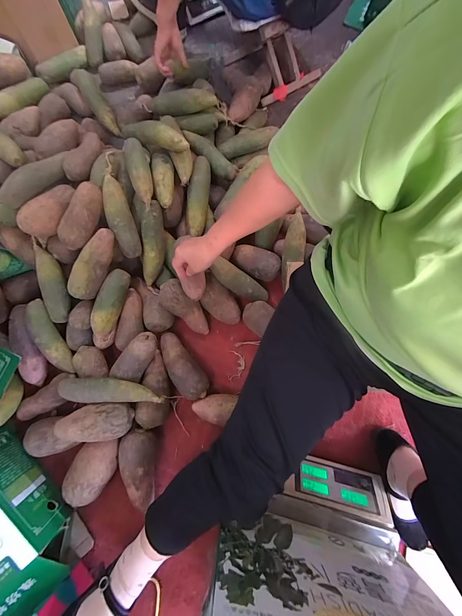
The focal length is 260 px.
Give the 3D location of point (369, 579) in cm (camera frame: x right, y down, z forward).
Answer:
(20.5, 40.2, 38.7)

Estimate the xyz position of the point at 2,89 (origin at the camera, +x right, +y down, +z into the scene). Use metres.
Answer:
(-0.652, -0.621, 0.746)

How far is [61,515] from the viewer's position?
56.2 cm

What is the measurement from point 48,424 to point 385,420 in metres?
0.819

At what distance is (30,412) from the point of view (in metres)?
0.639

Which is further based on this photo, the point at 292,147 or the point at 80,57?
the point at 80,57

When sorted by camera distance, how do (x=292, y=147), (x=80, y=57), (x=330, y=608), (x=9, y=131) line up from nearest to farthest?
(x=292, y=147)
(x=330, y=608)
(x=9, y=131)
(x=80, y=57)

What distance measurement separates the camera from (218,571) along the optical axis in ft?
1.122

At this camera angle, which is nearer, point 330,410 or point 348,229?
point 348,229

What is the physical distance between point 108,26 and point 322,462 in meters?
1.529

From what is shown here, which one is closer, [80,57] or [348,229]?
[348,229]

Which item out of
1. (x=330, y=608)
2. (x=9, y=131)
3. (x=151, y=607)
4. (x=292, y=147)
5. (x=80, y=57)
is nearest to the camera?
(x=292, y=147)

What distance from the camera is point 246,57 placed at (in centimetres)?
96.3

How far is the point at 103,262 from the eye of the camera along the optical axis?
0.601 meters

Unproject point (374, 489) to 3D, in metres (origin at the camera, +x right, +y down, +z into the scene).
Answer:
(0.323, 0.407, 0.588)

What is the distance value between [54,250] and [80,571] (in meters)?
0.737

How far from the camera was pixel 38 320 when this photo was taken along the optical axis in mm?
638

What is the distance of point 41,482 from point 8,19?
125.0 cm

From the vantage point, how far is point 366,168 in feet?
0.562

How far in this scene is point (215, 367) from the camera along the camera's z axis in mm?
712

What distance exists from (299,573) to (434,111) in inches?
20.30

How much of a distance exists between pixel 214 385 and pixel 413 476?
456 millimetres

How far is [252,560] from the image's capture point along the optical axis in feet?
1.208
